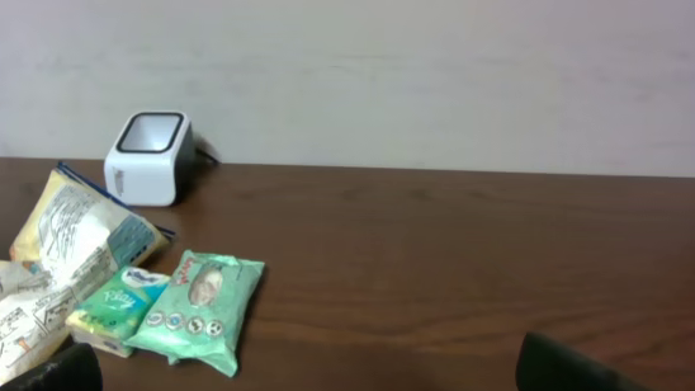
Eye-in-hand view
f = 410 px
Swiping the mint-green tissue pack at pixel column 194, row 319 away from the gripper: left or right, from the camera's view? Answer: left
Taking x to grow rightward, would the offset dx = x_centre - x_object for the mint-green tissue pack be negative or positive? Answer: positive
